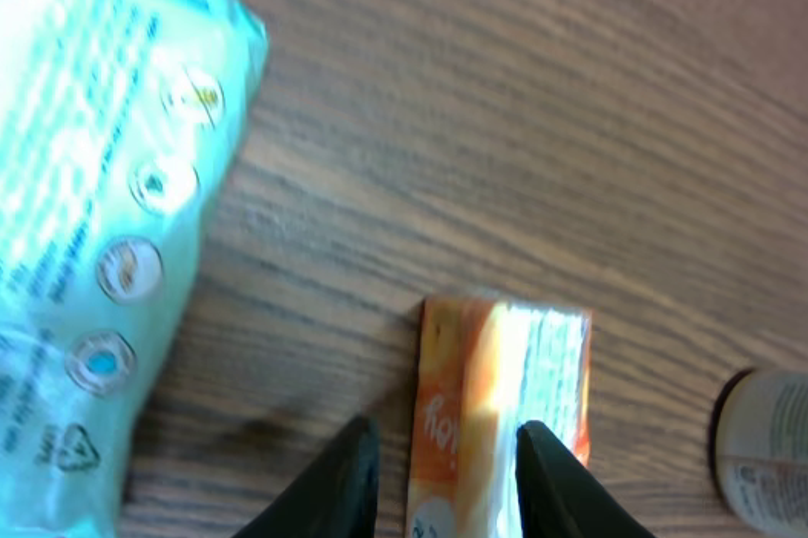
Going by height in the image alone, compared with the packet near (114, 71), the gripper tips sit lower.
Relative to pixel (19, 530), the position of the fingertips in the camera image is higher.
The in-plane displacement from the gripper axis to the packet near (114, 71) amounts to 2.6 in left and 2.6 in up.
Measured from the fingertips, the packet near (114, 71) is 3.9 in away.
